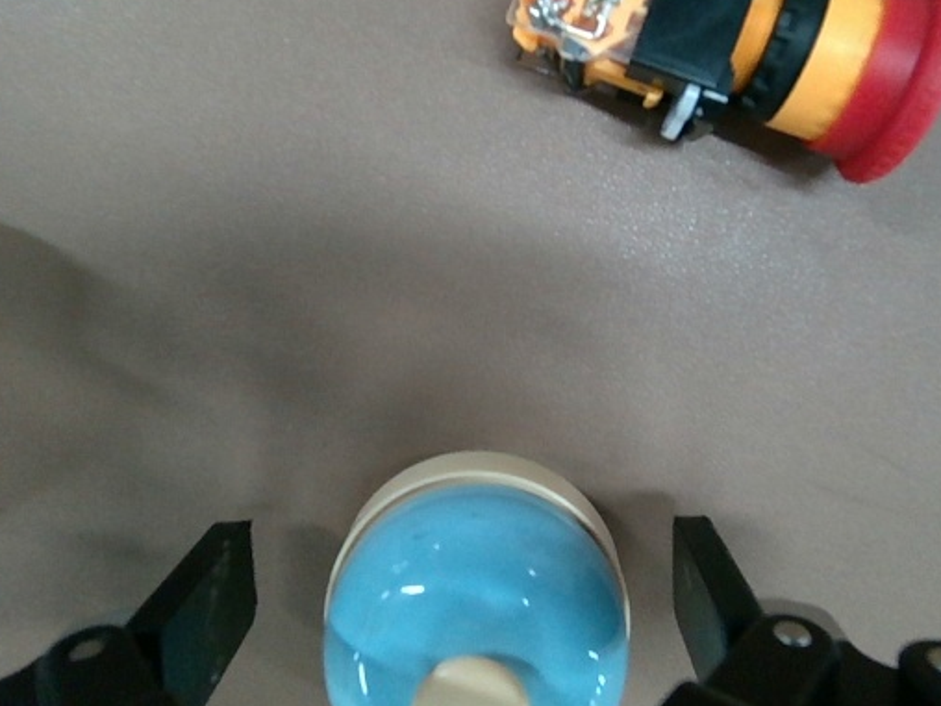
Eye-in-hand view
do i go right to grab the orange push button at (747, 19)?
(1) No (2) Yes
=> 2
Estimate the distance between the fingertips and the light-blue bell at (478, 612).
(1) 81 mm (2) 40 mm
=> 2
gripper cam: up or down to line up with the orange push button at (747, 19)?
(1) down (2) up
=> 2
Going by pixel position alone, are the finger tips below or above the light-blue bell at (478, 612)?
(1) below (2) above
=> 2
